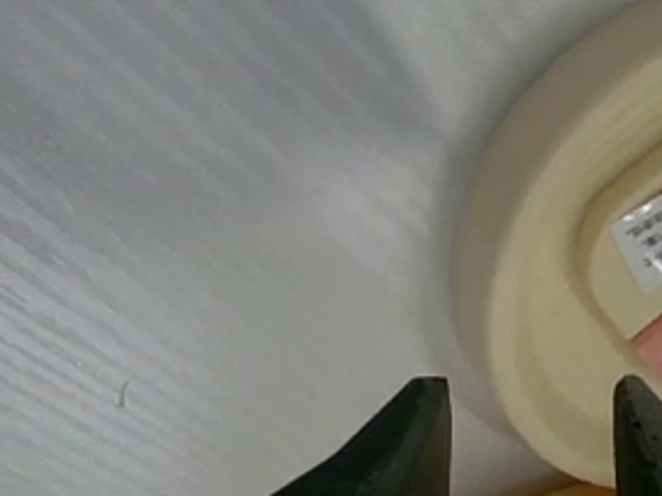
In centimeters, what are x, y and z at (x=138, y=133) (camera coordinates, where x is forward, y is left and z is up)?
(17.3, 3.2, 1.9)

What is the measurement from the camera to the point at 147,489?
0.208m

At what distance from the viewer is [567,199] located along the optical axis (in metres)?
0.179

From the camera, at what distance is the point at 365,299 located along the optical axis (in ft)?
0.647

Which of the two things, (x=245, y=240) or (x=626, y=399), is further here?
(x=245, y=240)

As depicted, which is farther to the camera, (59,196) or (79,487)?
(79,487)

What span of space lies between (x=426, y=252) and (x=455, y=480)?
0.205ft

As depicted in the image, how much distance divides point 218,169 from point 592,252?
0.236 ft

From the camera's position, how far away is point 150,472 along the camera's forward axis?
206 millimetres

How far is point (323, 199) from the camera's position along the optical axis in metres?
0.185

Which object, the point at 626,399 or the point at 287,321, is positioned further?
the point at 287,321

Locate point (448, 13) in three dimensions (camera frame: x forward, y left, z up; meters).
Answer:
(0.173, -0.021, 0.042)

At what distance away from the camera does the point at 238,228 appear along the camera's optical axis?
7.27 inches

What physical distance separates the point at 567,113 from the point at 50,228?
9.4 centimetres

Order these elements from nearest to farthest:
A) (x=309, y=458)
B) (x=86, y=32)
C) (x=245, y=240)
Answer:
(x=86, y=32), (x=245, y=240), (x=309, y=458)

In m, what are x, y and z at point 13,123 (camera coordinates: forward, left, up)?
(0.168, 0.051, 0.020)

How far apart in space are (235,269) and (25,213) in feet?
0.122

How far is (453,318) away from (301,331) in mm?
32

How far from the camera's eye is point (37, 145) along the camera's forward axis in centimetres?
17.1

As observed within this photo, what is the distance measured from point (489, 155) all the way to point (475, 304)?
0.030 m

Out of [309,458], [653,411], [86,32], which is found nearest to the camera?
[653,411]

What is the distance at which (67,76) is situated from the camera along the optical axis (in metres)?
0.167

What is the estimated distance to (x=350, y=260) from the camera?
0.192 metres
